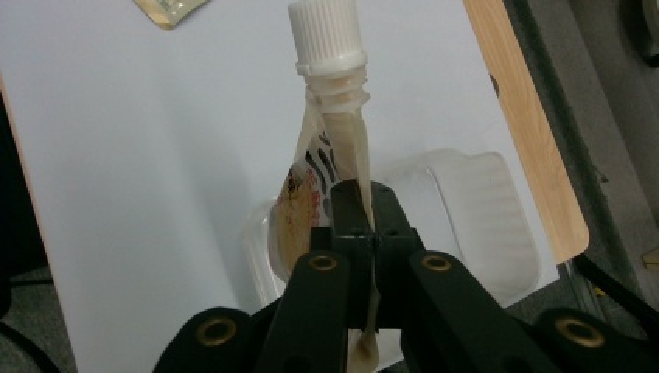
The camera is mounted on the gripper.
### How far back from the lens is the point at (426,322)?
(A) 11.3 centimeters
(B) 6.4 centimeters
B

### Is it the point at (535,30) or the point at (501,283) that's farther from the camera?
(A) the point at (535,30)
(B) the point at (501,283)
A

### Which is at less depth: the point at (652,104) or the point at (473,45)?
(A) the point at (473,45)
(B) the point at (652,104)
A

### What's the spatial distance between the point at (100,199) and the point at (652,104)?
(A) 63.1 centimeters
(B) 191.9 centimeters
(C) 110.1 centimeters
B

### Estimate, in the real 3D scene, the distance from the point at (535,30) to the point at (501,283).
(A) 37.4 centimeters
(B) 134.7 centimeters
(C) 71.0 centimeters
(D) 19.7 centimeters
B

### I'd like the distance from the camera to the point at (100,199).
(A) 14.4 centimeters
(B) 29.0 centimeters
B

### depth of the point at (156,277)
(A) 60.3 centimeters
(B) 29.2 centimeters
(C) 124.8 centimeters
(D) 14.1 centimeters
B

